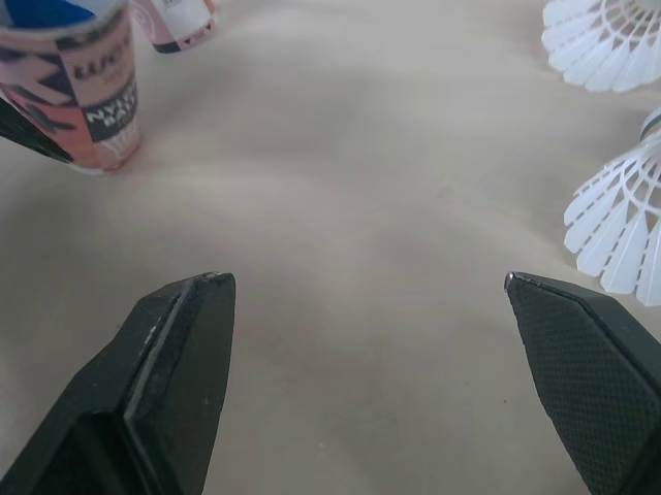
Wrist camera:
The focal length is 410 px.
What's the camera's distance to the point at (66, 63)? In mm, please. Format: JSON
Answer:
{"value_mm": 161}
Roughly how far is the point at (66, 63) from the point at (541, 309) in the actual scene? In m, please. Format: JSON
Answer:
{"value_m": 0.192}
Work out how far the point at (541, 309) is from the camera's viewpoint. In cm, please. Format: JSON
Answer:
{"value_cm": 8.5}
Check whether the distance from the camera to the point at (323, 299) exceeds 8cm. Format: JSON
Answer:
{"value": true}
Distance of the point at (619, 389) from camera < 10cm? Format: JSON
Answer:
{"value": true}
